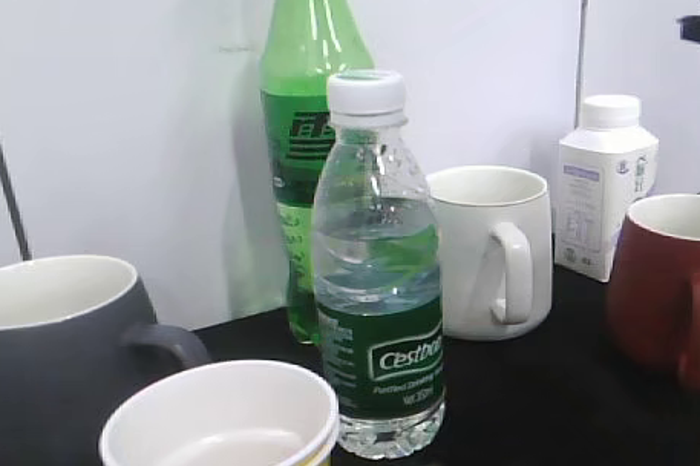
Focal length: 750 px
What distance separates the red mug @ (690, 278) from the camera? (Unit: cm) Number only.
39.4

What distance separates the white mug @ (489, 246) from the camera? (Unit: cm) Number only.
43.7

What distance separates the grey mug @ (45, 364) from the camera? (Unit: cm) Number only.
31.0

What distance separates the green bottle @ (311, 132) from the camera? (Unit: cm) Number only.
39.0

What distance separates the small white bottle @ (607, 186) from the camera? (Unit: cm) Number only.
53.6

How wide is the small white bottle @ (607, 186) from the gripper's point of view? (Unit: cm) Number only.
6.7

